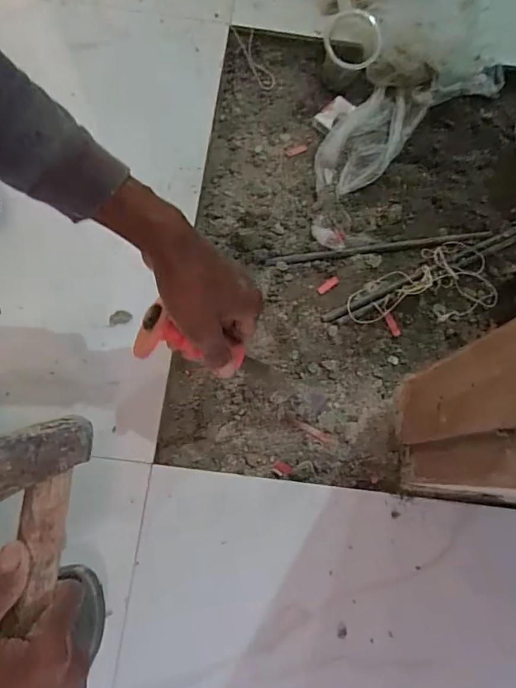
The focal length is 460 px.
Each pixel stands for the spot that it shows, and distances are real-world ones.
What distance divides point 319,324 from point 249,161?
0.247m

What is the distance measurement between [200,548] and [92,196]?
1.140 feet

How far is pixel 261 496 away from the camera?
476mm

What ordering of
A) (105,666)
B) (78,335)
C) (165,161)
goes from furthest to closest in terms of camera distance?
(165,161) → (78,335) → (105,666)

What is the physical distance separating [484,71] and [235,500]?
0.643 metres

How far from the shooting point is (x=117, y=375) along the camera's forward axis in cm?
50.6

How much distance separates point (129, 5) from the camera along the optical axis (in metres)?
0.639

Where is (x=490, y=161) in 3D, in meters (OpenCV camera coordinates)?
(0.316, -0.248, 0.623)

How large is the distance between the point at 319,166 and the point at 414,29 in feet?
0.646

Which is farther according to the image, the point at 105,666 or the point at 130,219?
the point at 105,666

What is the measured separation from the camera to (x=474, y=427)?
31.1 centimetres

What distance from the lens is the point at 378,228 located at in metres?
0.592

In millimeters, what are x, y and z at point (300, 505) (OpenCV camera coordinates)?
(44, 168, 476)

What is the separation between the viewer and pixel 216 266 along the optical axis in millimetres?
362

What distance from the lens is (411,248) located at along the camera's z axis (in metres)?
0.589

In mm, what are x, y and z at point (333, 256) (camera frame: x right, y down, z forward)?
(95, -111, 581)

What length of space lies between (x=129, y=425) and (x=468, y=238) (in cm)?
47.9

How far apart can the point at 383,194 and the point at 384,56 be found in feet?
0.592

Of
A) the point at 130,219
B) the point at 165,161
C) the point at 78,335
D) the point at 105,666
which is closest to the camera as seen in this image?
the point at 130,219

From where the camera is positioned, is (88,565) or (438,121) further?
(438,121)

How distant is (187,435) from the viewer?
1.694ft

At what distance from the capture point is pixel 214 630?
44.5 cm

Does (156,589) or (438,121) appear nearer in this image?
(156,589)
